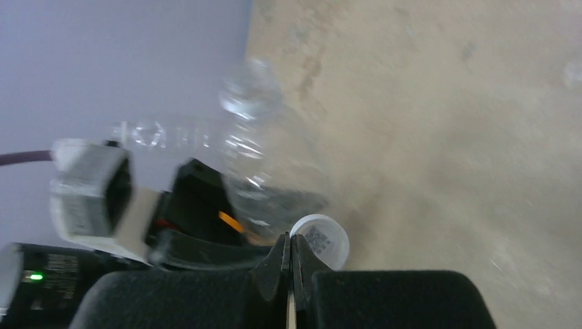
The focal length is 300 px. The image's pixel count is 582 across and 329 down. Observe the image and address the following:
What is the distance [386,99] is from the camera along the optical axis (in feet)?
0.756

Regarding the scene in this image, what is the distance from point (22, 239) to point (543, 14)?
0.840m

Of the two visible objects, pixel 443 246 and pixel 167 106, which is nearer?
pixel 443 246

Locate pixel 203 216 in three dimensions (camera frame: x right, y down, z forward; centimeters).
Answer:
(-7.0, 3.7, 22.6)

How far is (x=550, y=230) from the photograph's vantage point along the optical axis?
0.440 feet

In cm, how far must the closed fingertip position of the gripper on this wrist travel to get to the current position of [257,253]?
6.0

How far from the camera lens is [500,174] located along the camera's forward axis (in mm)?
154

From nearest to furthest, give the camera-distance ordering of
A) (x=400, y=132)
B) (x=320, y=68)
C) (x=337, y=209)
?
(x=400, y=132) → (x=337, y=209) → (x=320, y=68)

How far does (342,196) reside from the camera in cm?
28.0

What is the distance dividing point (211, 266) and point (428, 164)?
15.2 cm

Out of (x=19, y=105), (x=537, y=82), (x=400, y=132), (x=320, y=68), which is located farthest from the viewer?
(x=19, y=105)

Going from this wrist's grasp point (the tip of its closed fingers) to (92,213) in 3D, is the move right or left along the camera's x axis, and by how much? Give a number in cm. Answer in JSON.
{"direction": "left", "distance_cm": 10.9}

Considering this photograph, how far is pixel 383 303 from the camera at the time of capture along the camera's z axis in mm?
32

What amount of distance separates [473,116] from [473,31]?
4.9 centimetres

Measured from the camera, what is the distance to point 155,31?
1.736ft

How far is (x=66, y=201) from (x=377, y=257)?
0.688 feet

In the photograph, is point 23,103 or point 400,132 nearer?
point 400,132

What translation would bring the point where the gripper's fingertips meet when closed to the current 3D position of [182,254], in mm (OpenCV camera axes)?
(-66, 16, 31)

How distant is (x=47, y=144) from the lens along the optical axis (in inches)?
21.40

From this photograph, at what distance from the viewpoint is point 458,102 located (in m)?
0.176

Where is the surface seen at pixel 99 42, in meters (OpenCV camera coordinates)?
(-0.337, -0.216, 0.506)

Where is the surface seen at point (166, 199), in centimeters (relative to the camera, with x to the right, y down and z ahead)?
(-9.4, 2.3, 21.5)

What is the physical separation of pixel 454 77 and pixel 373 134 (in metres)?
0.078

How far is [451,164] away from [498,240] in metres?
0.049

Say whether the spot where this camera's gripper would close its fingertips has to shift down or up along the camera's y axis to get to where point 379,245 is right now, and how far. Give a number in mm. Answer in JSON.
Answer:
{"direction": "down", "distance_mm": 25}

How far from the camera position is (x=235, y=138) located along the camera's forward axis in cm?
15.5

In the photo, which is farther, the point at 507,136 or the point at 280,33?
the point at 280,33
